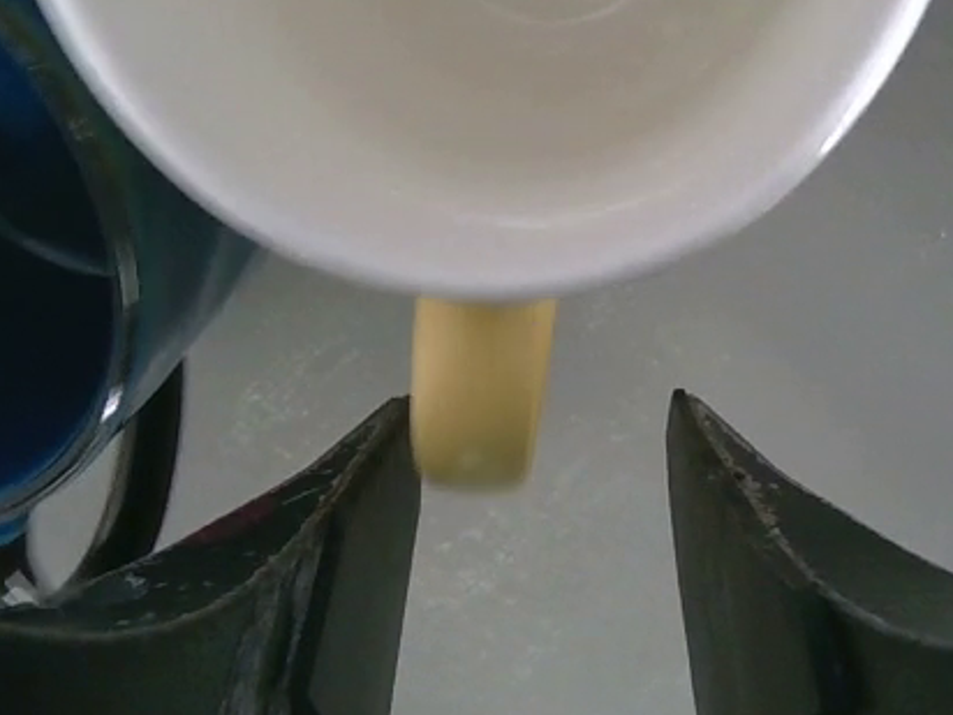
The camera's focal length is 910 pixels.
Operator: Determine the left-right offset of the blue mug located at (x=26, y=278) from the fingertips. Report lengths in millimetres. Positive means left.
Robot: 106
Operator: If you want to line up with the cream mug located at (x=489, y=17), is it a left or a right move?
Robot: left
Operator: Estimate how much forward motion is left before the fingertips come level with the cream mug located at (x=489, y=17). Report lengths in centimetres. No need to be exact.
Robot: 7
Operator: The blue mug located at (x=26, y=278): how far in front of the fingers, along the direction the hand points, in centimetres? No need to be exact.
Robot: 4
